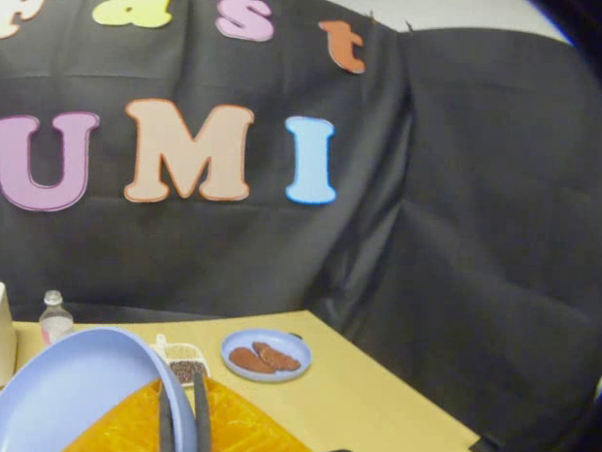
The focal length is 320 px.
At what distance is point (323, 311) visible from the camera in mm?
1065

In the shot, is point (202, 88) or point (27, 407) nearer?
point (27, 407)

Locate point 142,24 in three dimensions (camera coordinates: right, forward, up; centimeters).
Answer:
(-39.5, 70.1, 73.4)

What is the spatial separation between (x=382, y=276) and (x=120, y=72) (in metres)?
1.18

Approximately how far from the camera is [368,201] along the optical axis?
1.12 m

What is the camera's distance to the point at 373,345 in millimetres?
1162

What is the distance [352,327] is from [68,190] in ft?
3.61

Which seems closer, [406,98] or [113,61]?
[113,61]

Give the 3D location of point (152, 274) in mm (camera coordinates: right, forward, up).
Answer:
(-399, 787, -150)

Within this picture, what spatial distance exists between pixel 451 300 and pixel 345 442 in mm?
726

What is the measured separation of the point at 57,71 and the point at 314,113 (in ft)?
2.64

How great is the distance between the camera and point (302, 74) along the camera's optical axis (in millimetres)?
990

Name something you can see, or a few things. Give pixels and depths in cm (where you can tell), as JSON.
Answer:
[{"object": "light-blue plate", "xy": [64, 405]}, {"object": "tabletop", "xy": [384, 416], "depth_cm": 50.4}]

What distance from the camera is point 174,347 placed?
595mm

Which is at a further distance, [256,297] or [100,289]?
[256,297]

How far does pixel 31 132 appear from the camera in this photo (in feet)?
1.88

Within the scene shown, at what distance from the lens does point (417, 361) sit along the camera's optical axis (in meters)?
1.02

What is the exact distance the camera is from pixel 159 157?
0.77 metres
